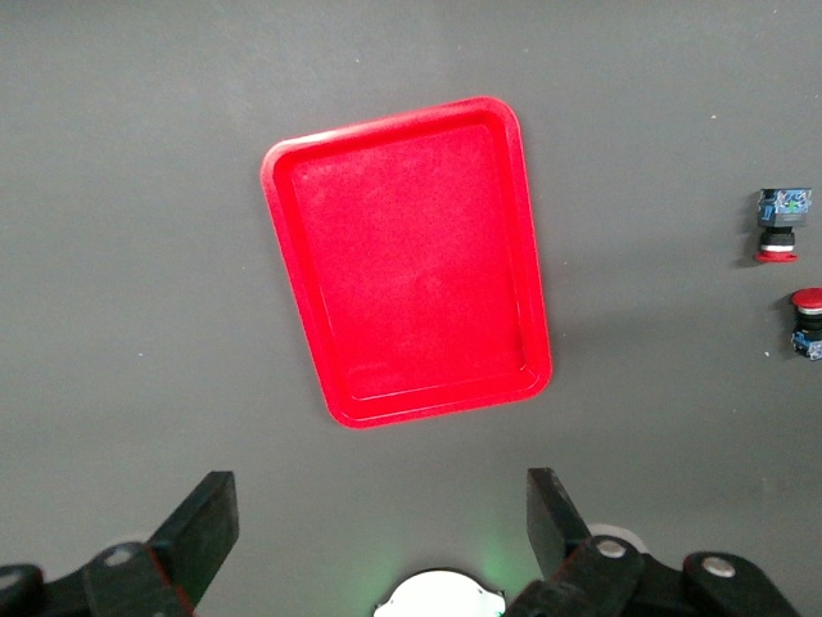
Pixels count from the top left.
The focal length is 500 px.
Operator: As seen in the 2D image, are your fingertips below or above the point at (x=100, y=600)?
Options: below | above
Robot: above
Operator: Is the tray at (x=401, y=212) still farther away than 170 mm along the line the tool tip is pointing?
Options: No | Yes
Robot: Yes
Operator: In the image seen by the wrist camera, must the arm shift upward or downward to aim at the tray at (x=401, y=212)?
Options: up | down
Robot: up
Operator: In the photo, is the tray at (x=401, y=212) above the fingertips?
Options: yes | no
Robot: yes
